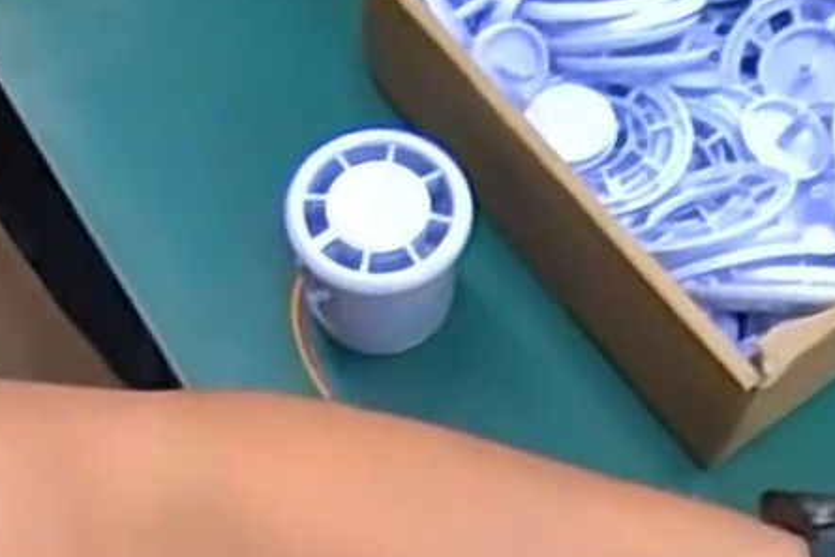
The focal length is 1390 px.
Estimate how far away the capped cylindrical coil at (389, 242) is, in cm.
46.4
